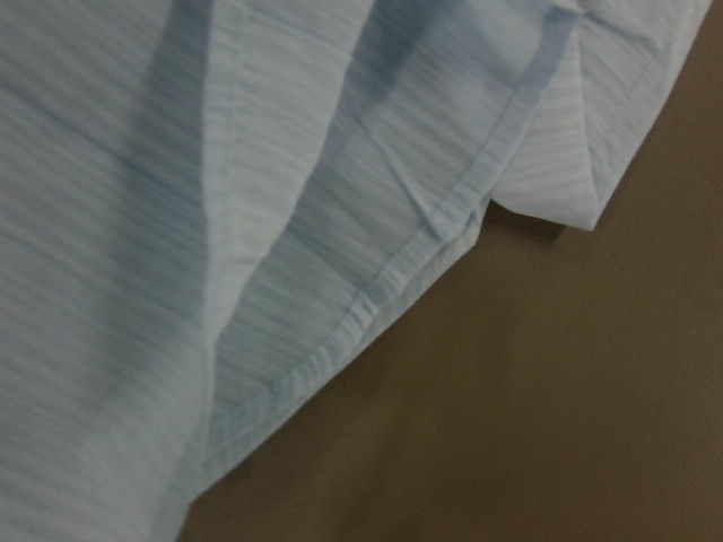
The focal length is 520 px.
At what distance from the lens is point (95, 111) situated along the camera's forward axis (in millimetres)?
134

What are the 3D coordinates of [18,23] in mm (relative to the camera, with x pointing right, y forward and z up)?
(-85, 128, 61)

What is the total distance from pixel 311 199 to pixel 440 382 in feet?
0.24

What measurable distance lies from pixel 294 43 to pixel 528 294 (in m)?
0.11

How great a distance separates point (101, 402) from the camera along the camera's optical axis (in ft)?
0.47

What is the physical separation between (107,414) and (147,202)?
59 millimetres

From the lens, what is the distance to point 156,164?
0.459 ft

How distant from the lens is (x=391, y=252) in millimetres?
158

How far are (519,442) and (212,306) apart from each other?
0.12 m

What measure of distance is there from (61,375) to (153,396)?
2.4 centimetres

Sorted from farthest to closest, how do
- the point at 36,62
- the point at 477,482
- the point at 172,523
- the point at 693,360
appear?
1. the point at 693,360
2. the point at 477,482
3. the point at 172,523
4. the point at 36,62

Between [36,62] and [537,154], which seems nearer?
[36,62]

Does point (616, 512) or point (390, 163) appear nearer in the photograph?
point (390, 163)

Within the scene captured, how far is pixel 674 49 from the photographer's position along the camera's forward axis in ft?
0.61

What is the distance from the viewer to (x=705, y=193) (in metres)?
0.20

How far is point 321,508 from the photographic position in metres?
0.17

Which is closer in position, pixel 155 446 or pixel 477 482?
pixel 155 446

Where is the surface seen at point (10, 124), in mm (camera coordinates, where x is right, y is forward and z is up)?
(-88, 129, 36)

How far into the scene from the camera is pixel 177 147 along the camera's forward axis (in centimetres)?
14.1

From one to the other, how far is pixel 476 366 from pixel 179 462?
9.8 cm

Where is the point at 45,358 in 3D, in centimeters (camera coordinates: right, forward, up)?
(-8.4, 13.8, -2.4)

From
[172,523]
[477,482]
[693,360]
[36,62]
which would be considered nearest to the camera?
[36,62]

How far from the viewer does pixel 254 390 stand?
0.15 metres
